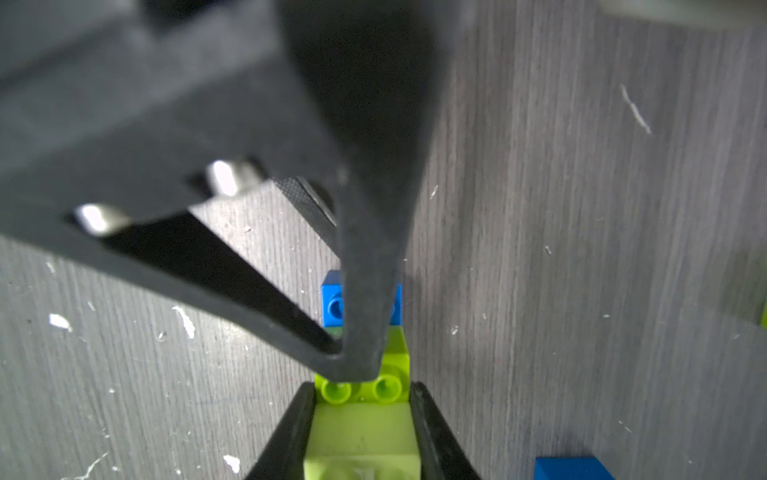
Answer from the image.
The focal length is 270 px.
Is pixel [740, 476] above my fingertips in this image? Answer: no
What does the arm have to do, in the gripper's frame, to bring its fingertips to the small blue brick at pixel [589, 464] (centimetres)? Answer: 10.9 right, 6.4 down, 1.2 forward
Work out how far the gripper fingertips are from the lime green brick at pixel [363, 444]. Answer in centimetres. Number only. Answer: 2.0
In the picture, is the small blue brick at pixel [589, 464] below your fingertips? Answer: yes
